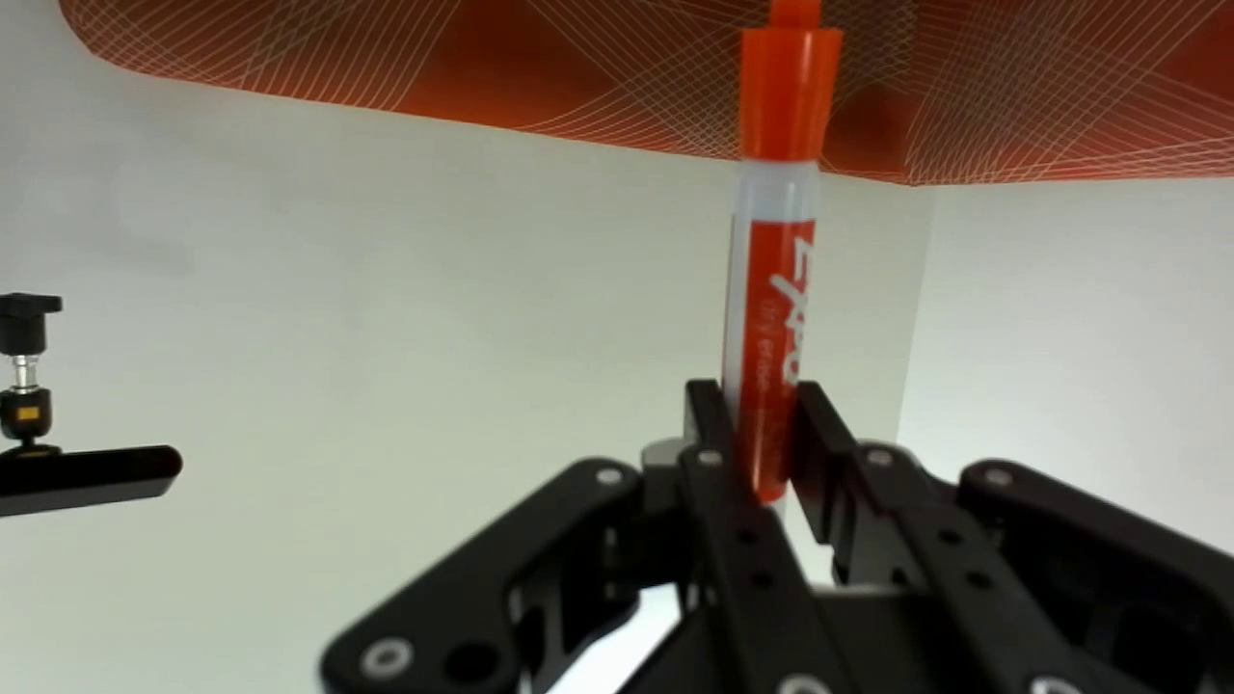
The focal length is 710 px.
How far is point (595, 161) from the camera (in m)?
1.176
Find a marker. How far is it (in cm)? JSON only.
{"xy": [777, 155], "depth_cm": 13.3}
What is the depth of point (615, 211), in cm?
120.5
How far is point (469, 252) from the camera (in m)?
1.137
